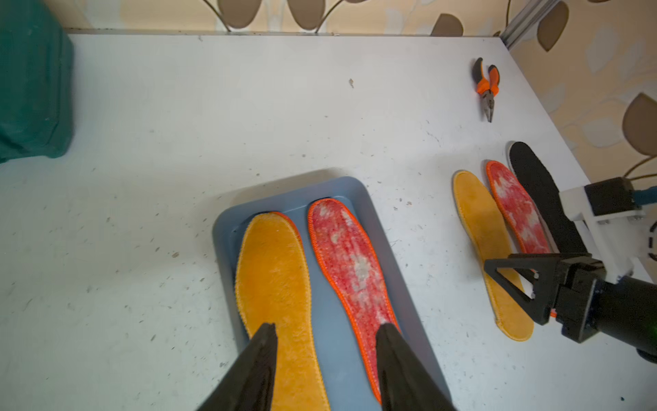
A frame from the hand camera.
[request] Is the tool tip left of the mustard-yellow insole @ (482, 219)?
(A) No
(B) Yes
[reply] B
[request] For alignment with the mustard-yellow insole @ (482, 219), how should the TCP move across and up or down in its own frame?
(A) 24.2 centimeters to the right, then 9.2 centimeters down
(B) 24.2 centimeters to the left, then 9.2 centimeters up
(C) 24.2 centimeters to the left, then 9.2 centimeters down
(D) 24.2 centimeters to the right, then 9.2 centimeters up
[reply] A
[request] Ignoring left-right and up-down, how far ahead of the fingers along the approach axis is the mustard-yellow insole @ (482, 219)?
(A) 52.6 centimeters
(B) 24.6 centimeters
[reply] B
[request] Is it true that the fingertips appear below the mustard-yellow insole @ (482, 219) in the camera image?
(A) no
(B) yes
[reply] B
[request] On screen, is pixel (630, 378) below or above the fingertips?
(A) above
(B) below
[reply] B
